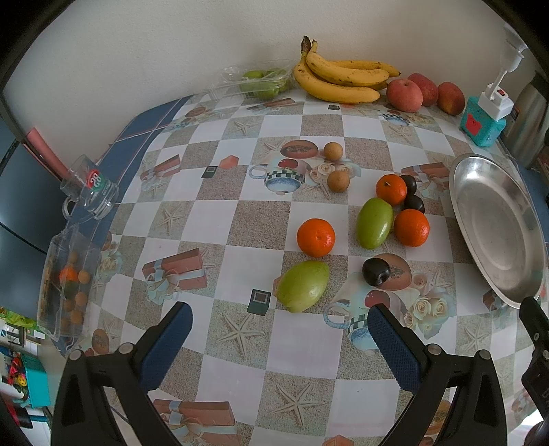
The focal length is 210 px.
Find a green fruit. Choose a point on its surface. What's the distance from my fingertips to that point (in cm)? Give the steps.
Where the fingertips would meet: at (277, 296), depth: about 13.1 cm
Green fruit: at (304, 282), depth: about 17.1 cm
Forward = object depth - fingertip depth = 17.1 - 13.1 = 4.0 cm
Right of the fingertips: about 2.2 cm
Down from the fingertips: about -0.1 cm
Total distance = sqrt(forward^2 + right^2 + down^2) = sqrt(4.0^2 + 2.2^2 + (-0.1)^2) = 4.6 cm
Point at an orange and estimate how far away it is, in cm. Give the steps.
Position in the image: (315, 234)
Edges: (299, 228), (333, 246)
Apparent size = sqrt((333 - 299)^2 + (246 - 228)^2) = 38 px
Physical size: about 3.6 cm
Distance from the camera = focal length * physical size / apparent size = 210 * 3.6 / 38 = 19.9 cm
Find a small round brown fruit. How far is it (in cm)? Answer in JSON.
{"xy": [338, 180], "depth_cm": 22.0}
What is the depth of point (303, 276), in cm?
17.3
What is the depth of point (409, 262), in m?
0.189
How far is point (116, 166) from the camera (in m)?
0.369
